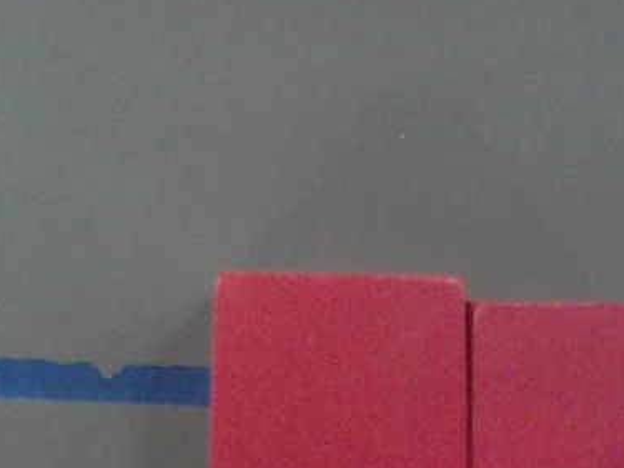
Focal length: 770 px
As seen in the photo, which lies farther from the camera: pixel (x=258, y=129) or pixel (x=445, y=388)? pixel (x=258, y=129)
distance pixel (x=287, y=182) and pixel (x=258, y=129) 1.6 cm
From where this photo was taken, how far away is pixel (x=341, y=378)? 15.0 cm
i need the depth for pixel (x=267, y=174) 20.5 cm
